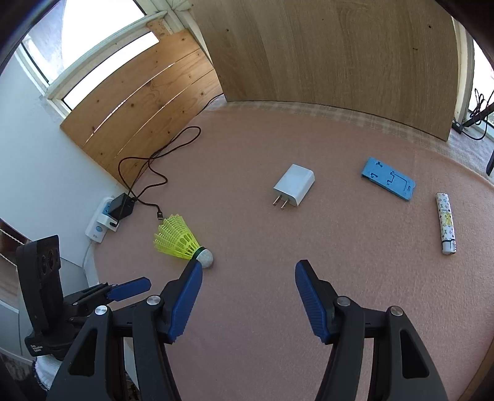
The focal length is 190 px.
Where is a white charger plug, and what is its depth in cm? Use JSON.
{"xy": [293, 188], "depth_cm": 22.7}
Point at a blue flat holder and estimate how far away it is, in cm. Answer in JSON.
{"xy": [389, 182], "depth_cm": 19.5}
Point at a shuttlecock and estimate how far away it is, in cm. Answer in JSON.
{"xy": [181, 241], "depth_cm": 23.4}
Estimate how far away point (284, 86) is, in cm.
34.2
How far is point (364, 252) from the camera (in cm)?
17.9
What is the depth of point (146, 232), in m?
0.330
